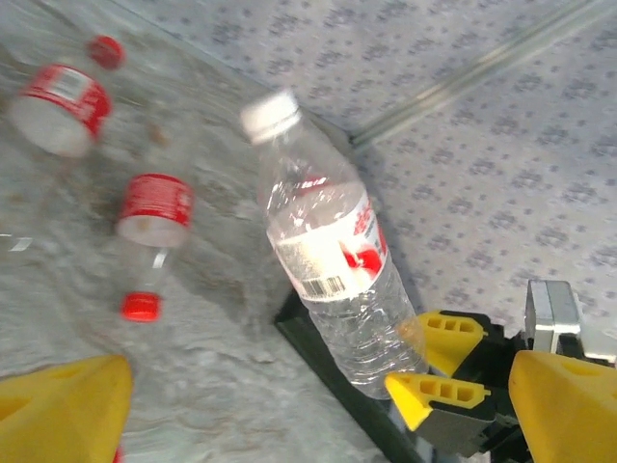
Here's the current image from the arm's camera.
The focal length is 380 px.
The approach-axis offset between the TCP and the white-and-red labelled bottle at <152, 227> is 232 mm.
From the end effector fingertips to the white-labelled bottle at <324, 231> it is 125 mm.
The left/right gap between the gripper fingers and the white-and-red labelled bottle at <152, 227> measures 146 mm to the left.
